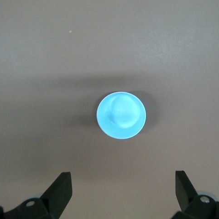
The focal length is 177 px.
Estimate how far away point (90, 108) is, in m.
0.477
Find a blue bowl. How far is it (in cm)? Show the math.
Location: (121, 115)
Endpoints: (96, 115), (146, 115)
Apparent span = 146 − 96 = 50 px
Actual span ≈ 12.6 cm
Depth = focal length × actual span ÷ apparent span = 177 × 12.6 ÷ 50 = 44.6 cm
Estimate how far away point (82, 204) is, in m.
0.561
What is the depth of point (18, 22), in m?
0.420
